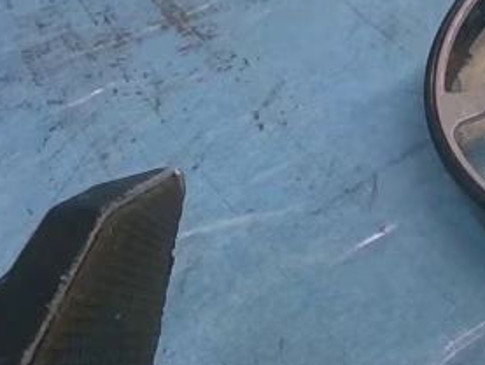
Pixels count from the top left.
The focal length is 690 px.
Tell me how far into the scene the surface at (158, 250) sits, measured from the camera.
Its depth is about 0.099 meters.
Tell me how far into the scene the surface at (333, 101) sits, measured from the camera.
Its depth is about 0.160 meters.
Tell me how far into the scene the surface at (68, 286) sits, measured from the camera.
Its depth is about 0.072 meters.
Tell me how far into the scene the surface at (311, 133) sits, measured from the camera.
Its depth is about 0.156 meters.
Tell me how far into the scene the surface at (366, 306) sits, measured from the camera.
Its depth is about 0.127 meters.
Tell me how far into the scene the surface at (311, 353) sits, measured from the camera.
Its depth is about 0.124 meters.
